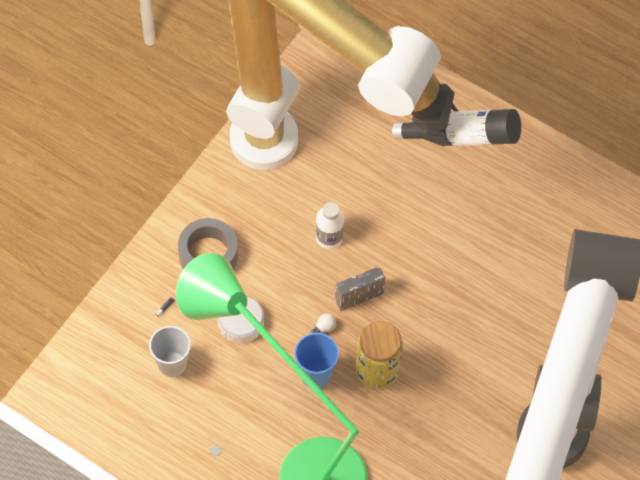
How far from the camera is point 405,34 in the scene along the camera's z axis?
300.2 centimetres

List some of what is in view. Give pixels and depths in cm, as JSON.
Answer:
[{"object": "box", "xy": [359, 288], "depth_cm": 333.2}]

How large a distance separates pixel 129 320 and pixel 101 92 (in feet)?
3.800

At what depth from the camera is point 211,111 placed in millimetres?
4380

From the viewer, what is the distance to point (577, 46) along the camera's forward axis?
14.714 feet

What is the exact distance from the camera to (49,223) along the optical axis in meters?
4.234

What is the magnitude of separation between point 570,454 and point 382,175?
66.4cm

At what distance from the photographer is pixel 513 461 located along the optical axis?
276.6 centimetres

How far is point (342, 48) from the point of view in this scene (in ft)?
9.854

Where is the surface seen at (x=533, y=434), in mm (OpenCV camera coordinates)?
(321, 293, 2752)

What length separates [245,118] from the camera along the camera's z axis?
11.107 feet

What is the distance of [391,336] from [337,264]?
26.2cm

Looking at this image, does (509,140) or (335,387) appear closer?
(509,140)

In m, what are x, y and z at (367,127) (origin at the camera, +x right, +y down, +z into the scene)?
(0.093, -0.219, 3.568)

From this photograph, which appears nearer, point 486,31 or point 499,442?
point 499,442

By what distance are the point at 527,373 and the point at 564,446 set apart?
0.587 metres

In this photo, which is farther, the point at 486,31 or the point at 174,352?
the point at 486,31

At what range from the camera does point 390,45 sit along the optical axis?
299.6 cm
